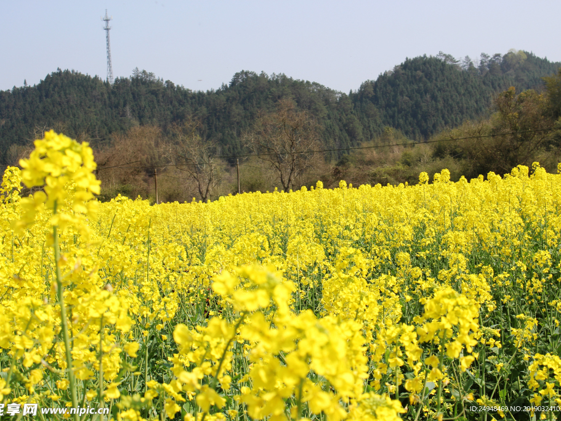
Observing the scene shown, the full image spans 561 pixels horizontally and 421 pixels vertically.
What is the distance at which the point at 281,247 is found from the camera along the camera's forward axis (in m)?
6.75

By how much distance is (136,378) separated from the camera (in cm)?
279

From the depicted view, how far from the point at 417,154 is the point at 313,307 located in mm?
30598

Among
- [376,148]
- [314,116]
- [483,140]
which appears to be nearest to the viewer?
[483,140]

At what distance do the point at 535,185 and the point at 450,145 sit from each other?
23.0 m

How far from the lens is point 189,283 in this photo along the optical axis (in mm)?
3808

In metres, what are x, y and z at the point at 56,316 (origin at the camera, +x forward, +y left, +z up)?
(2.07, 1.16, -0.55)

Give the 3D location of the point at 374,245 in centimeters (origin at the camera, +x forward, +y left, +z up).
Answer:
(554, -135, -50)

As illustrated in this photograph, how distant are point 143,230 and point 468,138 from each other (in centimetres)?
2869

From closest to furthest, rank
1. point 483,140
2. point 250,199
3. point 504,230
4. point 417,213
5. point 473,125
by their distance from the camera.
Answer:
point 504,230, point 417,213, point 250,199, point 483,140, point 473,125

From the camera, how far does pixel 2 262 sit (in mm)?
2843

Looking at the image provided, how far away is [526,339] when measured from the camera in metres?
3.06

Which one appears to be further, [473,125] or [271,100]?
[271,100]

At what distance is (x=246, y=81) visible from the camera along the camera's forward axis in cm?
5869

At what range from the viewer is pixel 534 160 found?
77.1ft

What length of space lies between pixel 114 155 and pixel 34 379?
4029 cm

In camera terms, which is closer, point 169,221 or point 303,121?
point 169,221

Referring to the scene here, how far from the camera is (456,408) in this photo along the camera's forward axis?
8.38ft

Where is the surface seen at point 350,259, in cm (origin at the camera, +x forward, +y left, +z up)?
(302, -54, -38)

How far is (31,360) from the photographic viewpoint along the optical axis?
4.91ft

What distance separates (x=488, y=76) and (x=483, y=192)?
72.0 m

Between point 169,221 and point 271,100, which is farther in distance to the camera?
point 271,100

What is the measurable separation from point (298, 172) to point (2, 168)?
31873 mm
